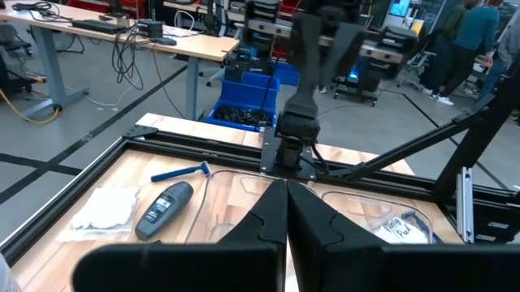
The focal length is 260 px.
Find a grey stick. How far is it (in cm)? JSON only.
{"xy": [165, 208], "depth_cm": 42.0}
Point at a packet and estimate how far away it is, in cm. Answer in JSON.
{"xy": [104, 206], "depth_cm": 41.2}
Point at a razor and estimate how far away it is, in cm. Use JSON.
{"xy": [181, 171], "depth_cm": 53.6}
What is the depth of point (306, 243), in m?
0.07
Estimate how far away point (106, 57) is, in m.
3.54
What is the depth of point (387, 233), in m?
0.48
